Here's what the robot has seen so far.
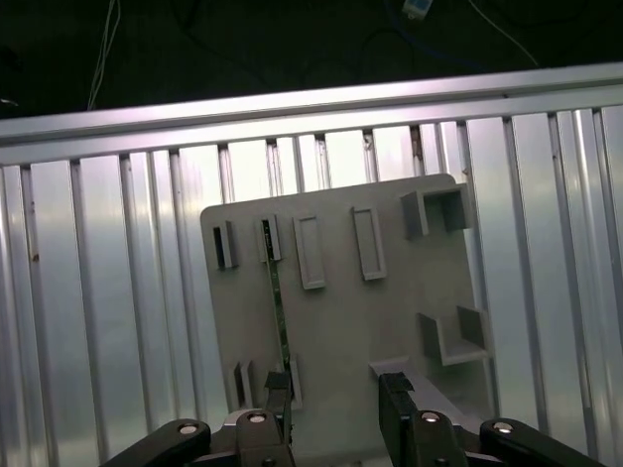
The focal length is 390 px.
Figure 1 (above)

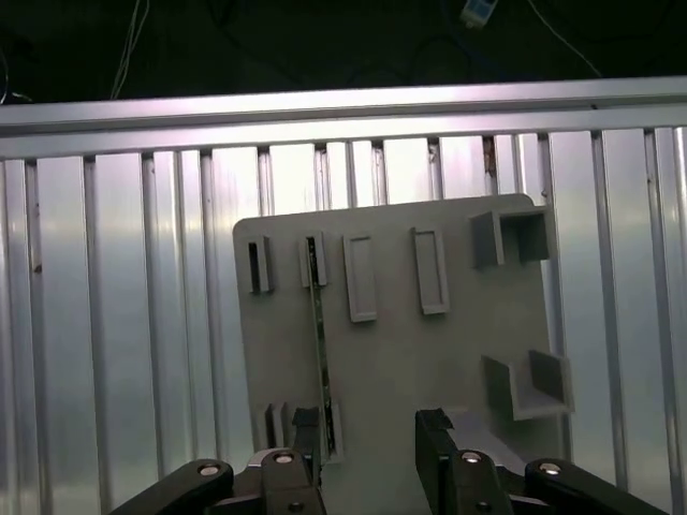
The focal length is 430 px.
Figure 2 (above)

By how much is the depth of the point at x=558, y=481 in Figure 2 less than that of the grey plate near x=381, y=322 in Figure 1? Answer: 21.4cm.
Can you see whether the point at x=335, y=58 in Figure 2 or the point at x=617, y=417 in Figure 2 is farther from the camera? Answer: The point at x=335, y=58 in Figure 2.
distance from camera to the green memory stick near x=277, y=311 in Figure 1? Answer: 29.5cm.
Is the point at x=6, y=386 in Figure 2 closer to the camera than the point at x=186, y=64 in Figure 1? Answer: Yep.
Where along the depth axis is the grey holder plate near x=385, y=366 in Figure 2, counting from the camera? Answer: 28.6cm.
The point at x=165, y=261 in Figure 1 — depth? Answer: 31.7cm.
